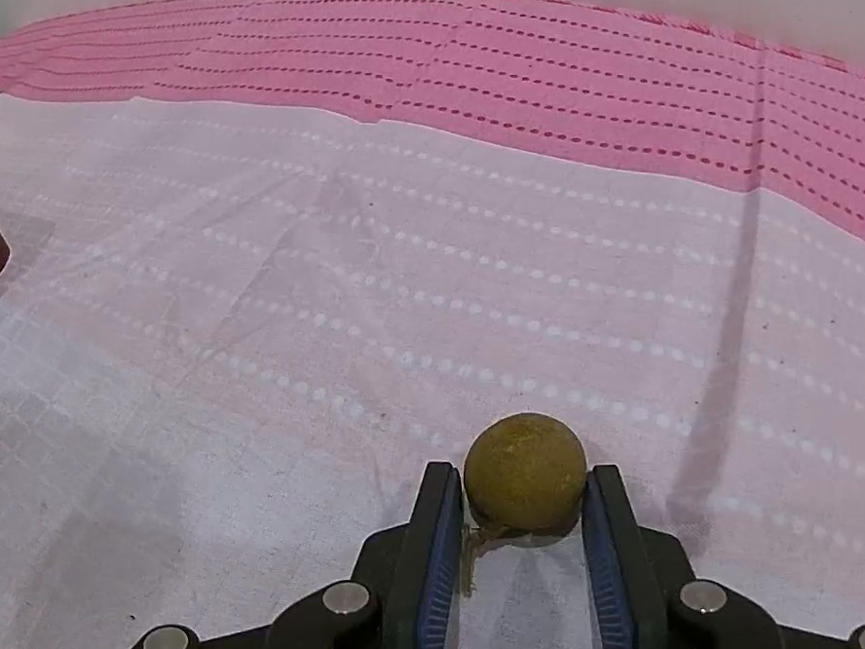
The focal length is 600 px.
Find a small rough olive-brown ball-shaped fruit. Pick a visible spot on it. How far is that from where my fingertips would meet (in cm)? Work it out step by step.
Where the fingertips would meet: pixel (523, 497), depth ≈ 12.9 cm
Small rough olive-brown ball-shaped fruit: pixel (523, 473), depth ≈ 11.2 cm
Forward = object depth − fingertip depth = 11.2 − 12.9 = -1.7 cm
Right of the fingertips ≈ 0.0 cm
Down from the fingertips ≈ -1.0 cm
Straight-line distance = √(forward² + right² + down²) = √((-1.7)² + 0.0² + (-1.0)²) = 2.0 cm
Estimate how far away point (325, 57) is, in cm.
26.3
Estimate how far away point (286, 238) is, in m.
0.18
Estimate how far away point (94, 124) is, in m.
0.24
